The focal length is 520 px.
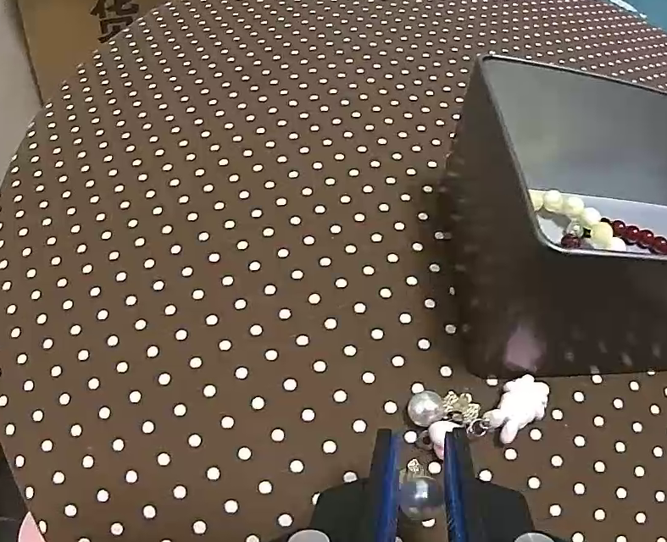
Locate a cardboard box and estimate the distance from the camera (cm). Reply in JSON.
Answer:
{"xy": [85, 9], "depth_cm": 86.5}

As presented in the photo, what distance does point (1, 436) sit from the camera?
149 mm

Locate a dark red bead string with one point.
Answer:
(648, 240)

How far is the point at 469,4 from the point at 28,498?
1.348 feet

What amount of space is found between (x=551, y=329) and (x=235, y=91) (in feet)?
0.667

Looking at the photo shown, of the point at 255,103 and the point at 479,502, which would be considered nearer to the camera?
the point at 479,502

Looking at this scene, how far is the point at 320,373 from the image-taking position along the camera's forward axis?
17.1cm

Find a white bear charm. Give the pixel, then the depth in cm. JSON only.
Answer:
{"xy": [523, 409], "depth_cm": 15.8}

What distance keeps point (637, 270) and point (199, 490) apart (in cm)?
14.1

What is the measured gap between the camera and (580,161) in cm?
21.3

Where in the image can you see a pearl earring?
[424, 494]

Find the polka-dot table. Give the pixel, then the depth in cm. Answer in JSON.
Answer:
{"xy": [220, 255], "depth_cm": 19.9}

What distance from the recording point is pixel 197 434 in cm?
15.6

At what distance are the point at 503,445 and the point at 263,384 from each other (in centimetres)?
8.2

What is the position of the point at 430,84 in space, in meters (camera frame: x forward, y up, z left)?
(0.282, 0.107, -0.052)

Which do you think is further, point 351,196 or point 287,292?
point 351,196

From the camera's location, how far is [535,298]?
0.440 feet

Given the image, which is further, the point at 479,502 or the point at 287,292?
the point at 287,292

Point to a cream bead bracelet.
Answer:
[564,208]

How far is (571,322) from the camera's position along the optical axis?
14.3 cm

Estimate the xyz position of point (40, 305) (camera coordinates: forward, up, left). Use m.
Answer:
(0.181, -0.011, 0.115)

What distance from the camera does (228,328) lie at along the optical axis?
7.11 inches

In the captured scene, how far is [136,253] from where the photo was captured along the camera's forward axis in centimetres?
19.8
